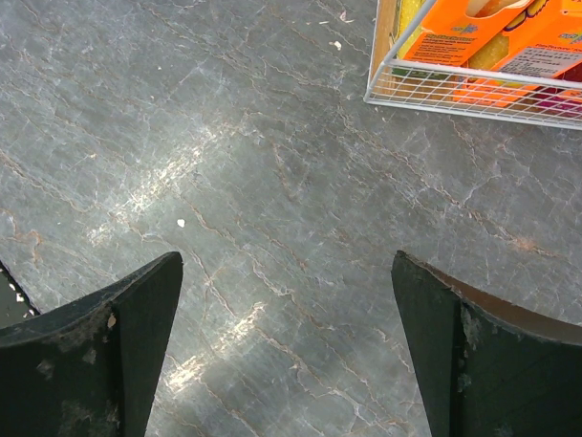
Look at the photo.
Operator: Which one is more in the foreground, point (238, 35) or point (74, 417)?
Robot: Point (74, 417)
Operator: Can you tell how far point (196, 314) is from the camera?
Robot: 32.3cm
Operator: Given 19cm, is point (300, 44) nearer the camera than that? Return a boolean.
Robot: False
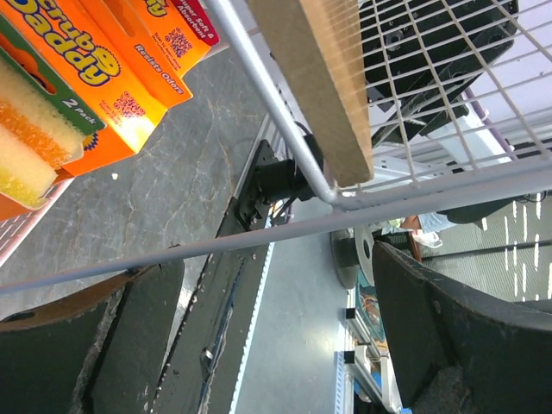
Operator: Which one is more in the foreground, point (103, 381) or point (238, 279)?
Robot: Point (103, 381)
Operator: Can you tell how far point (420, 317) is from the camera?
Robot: 9.7cm
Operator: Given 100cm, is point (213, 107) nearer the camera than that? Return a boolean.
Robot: True
